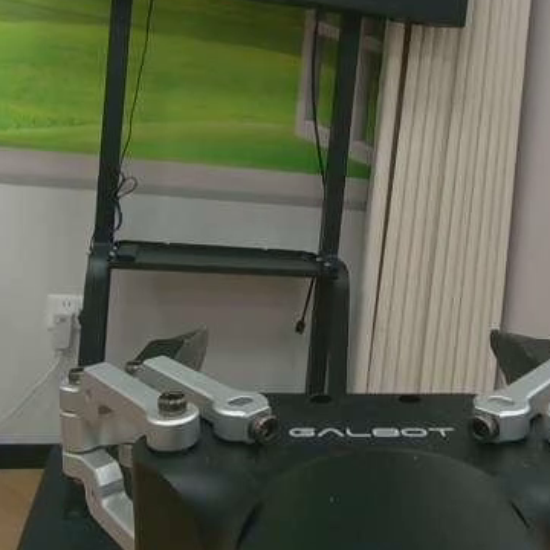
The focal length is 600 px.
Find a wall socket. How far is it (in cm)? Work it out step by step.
Pixel: (61, 306)
Edges: (63, 295), (63, 350)
Apparent span = 350 - 295 = 55 px
True span ≈ 13.0 cm
Depth = focal length * true span / apparent span = 600 * 13.0 / 55 = 141.8 cm
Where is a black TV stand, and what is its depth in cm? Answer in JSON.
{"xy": [112, 254], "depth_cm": 124.0}
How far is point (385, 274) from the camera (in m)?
1.439
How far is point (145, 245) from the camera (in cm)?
136.0
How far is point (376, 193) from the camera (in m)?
1.432
